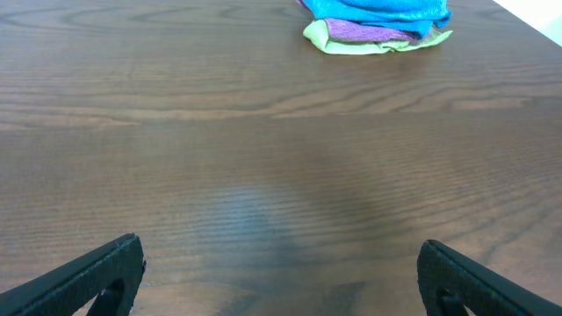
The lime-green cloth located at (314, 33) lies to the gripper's right.
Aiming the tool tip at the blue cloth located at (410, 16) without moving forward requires eighteen centimetres right and nine centimetres up.
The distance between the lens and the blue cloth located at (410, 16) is thirty-nine centimetres.
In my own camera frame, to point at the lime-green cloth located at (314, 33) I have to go up.
